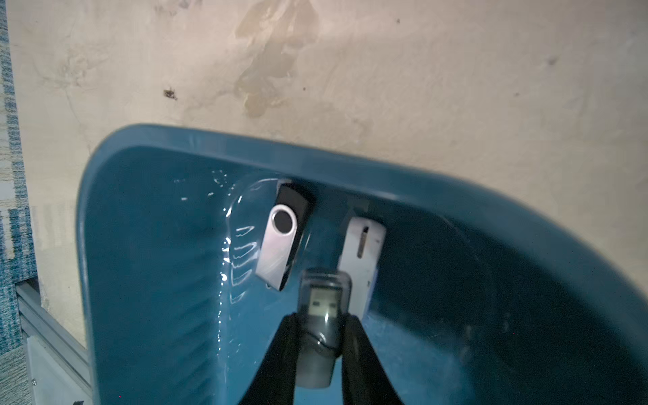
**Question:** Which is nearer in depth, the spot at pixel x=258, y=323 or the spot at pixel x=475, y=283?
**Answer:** The spot at pixel x=475, y=283, by the look of it.

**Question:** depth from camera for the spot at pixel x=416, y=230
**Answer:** Looks like 9.8 centimetres.

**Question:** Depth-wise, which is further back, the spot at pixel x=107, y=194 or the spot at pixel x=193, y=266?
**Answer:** Probably the spot at pixel x=193, y=266.

